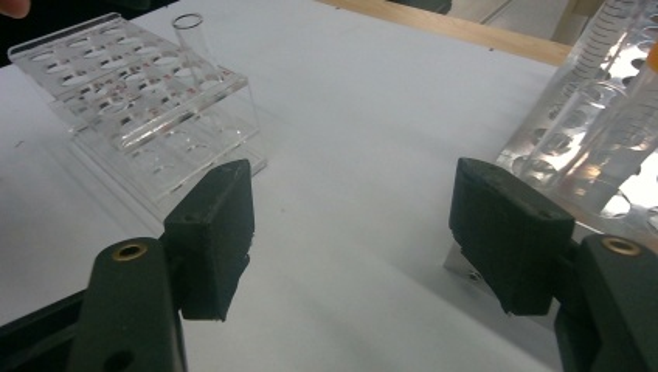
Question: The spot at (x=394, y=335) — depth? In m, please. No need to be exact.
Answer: 0.17 m.

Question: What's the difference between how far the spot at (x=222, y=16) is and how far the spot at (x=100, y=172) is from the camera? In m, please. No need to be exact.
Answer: 0.18 m.

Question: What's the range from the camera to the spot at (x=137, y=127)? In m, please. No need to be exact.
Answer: 0.17 m.

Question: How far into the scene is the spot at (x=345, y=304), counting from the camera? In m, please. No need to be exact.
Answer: 0.18 m.

